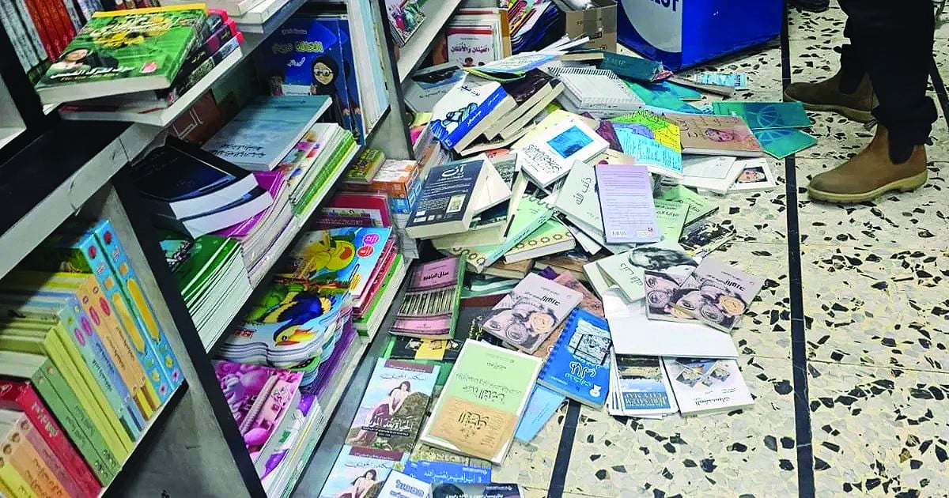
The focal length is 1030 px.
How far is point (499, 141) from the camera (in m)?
2.368
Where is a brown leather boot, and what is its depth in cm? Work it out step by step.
Position in the image: (870, 174)
Opposite edges: (807, 191), (925, 158)
Size in pixels = sqrt((925 - 807)**2 + (191 - 158)**2) = 123 px
True size ~ 26.8 cm
Distance from the camera = focal length * true size / size in pixels = 1030 * 26.8 / 123 = 224.4 cm
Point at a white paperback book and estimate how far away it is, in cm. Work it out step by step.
Position in the image: (659, 332)
Opposite edges: (604, 313), (737, 356)
Size in pixels = sqrt((737 - 604)**2 + (356 - 313)**2) = 140 px
True size ~ 26.2 cm
Distance from the camera = focal length * true size / size in pixels = 1030 * 26.2 / 140 = 192.8 cm
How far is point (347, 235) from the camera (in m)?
1.996
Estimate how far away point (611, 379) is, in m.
1.905
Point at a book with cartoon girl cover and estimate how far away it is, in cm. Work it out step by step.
Position in the image: (531, 312)
Opposite edges: (490, 333), (572, 289)
Size in pixels = sqrt((572 - 490)**2 + (333 - 289)**2) = 93 px
True size ~ 18.0 cm
Distance from the camera = focal length * true size / size in pixels = 1030 * 18.0 / 93 = 199.4 cm
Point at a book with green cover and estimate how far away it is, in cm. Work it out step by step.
Position in the image: (482, 401)
Opposite edges: (451, 450), (514, 351)
Size in pixels = sqrt((514 - 451)**2 + (450 - 351)**2) = 117 px
True size ~ 21.2 cm
Distance from the camera = focal length * true size / size in pixels = 1030 * 21.2 / 117 = 186.6 cm
